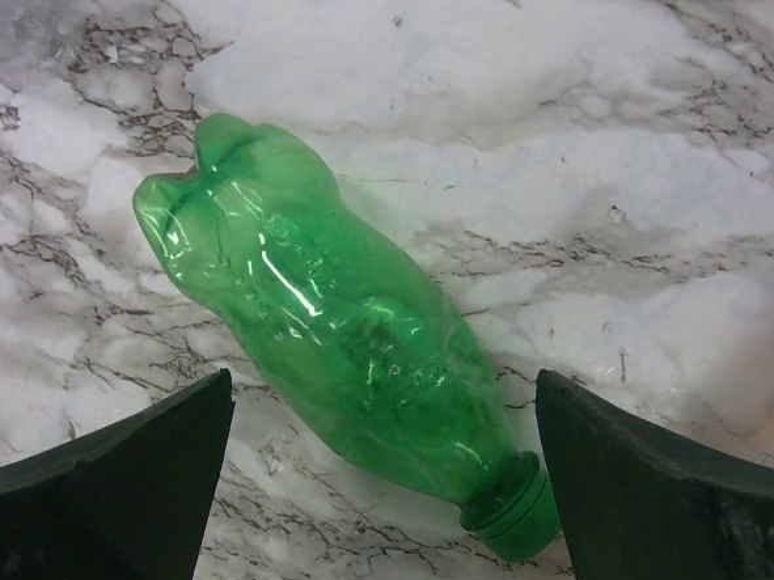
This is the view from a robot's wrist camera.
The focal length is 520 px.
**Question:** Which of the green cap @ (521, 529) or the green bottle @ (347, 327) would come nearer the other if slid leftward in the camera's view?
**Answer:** the green cap

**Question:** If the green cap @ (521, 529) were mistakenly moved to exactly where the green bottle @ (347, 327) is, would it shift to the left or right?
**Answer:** left

